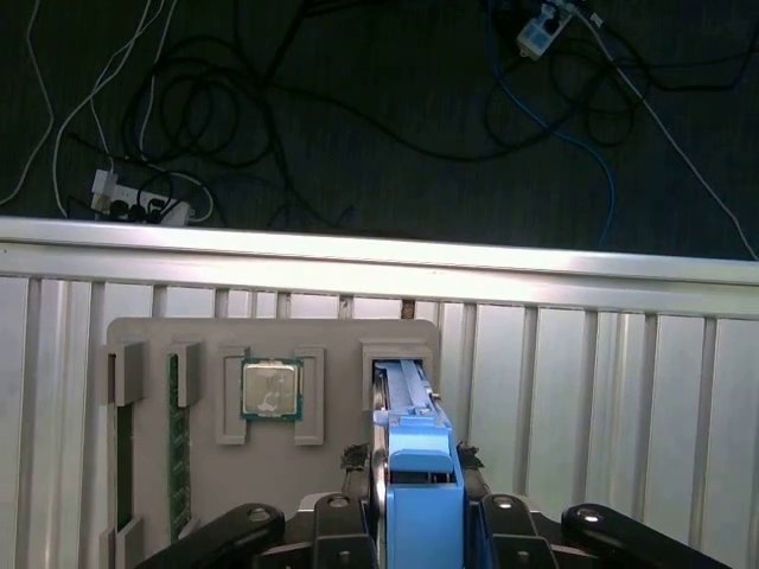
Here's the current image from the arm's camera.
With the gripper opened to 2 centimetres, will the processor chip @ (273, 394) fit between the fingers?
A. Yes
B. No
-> B
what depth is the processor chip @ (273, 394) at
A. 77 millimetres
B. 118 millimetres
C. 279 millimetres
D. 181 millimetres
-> C
